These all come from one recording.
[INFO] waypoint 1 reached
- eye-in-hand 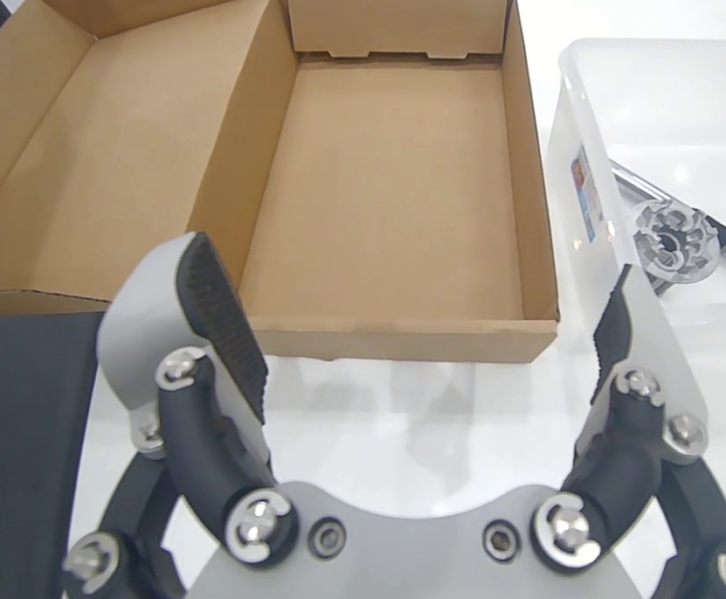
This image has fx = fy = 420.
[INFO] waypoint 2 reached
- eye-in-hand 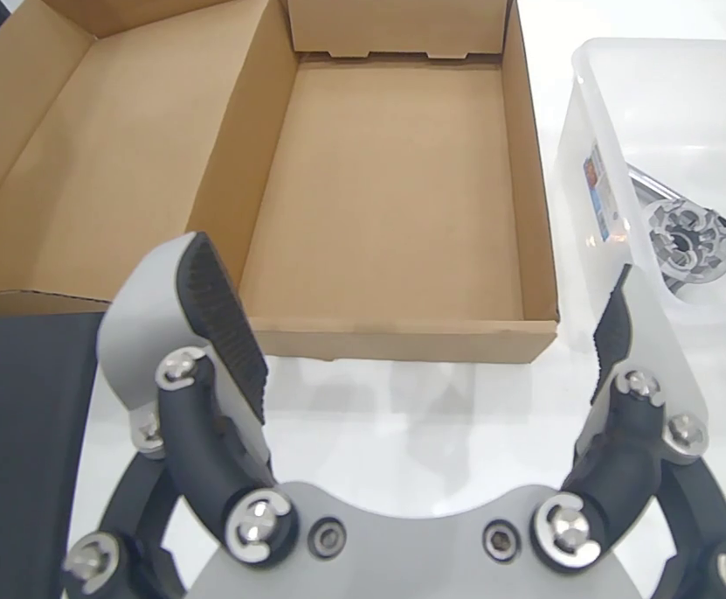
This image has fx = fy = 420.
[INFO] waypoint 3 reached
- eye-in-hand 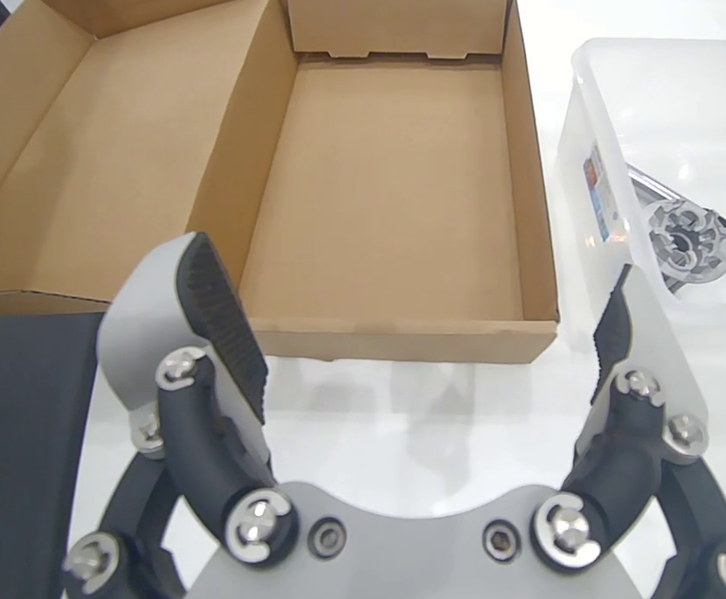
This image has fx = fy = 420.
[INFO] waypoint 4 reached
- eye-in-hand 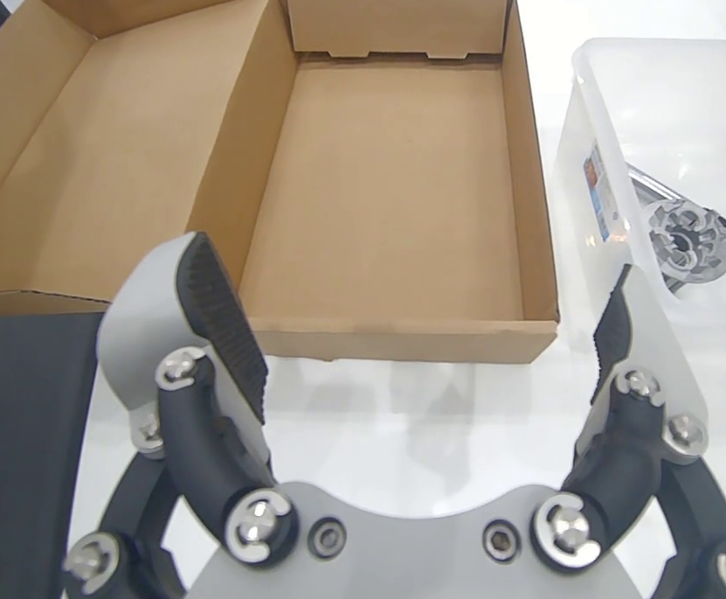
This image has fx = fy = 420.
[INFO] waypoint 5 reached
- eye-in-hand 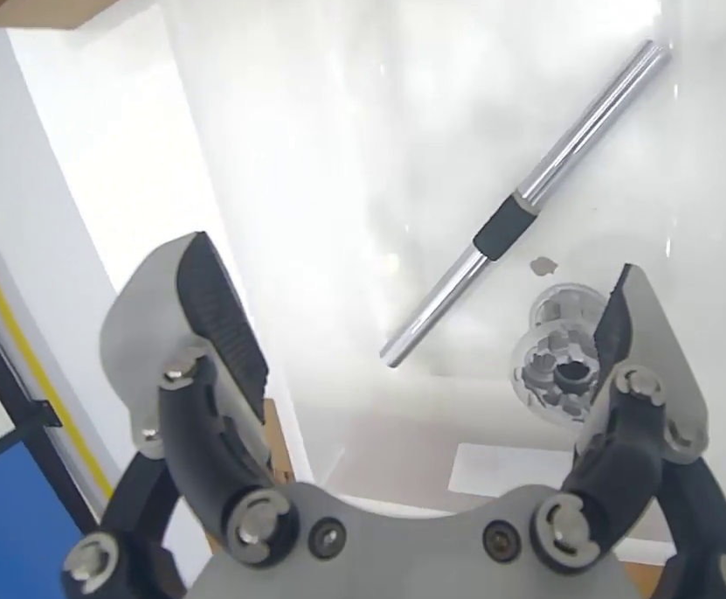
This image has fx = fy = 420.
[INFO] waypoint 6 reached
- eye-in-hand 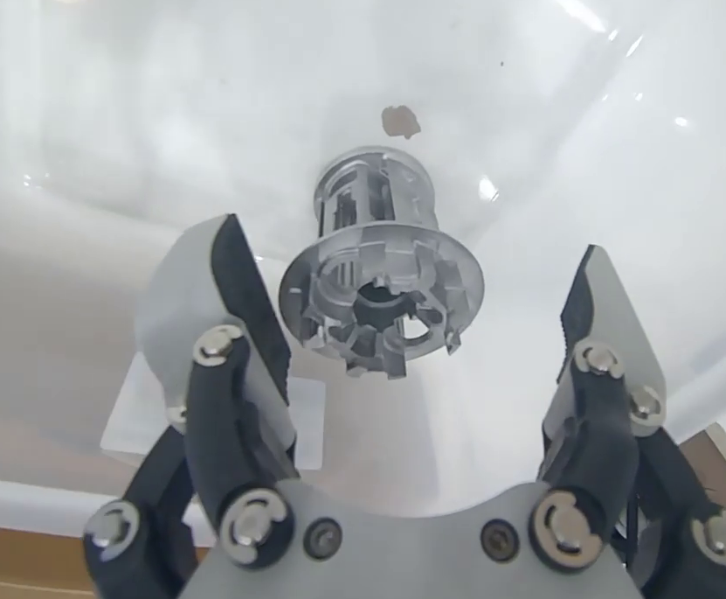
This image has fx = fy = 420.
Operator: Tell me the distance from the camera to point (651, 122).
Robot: 14.3 centimeters
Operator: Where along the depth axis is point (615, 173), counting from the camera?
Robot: 15.8 centimeters
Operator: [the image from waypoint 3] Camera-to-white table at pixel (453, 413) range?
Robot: 26.7 centimeters
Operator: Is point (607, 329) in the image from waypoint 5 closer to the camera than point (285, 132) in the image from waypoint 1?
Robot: yes
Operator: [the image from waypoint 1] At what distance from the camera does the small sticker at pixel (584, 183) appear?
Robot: 24.3 centimeters
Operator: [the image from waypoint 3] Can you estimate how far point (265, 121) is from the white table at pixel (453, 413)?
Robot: 26.6 centimeters
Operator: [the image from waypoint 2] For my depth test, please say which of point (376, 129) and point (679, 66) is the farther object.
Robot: point (376, 129)
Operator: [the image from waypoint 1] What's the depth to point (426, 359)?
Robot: 27.2 centimeters
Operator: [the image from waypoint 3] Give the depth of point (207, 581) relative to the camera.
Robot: 6.5 centimeters
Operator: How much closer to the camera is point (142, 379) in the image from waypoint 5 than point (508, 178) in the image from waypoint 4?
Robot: 22.6 centimeters
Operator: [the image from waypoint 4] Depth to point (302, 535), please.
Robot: 6.7 centimeters
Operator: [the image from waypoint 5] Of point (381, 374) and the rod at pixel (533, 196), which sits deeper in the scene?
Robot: point (381, 374)
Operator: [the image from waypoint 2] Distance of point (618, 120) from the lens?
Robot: 30.0 centimeters
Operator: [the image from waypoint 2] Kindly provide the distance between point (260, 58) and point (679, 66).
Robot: 31.2 centimeters
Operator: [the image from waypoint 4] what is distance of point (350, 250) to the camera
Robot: 31.4 centimeters
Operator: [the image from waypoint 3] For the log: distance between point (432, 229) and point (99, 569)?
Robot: 27.5 centimeters
